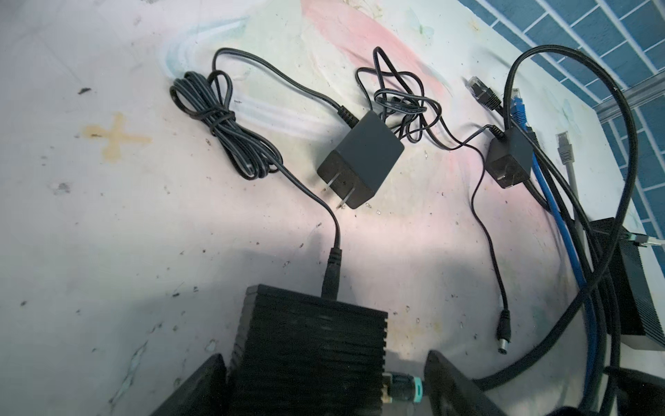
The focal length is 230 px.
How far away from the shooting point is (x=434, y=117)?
23.4 cm

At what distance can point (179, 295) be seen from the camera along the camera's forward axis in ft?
0.341

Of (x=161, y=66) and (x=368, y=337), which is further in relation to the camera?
(x=161, y=66)

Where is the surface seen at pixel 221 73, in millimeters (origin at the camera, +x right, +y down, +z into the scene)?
(-61, -86, 139)

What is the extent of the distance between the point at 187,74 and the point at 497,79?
405 mm

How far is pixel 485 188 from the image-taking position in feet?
0.789

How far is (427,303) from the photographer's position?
16.5cm

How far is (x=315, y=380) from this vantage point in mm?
90

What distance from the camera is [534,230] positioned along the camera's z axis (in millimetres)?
262

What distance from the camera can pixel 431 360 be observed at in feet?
0.281

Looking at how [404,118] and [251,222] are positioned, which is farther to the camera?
[404,118]

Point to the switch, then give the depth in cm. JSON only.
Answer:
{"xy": [309, 342], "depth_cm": 9.4}

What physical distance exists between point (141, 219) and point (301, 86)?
126 millimetres

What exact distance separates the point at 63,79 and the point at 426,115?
0.834 ft

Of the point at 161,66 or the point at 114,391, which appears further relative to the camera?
the point at 161,66

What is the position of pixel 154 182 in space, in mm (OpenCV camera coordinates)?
(-81, -20, 111)

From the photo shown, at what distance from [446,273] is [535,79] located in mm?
452

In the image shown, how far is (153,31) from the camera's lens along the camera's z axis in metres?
0.131
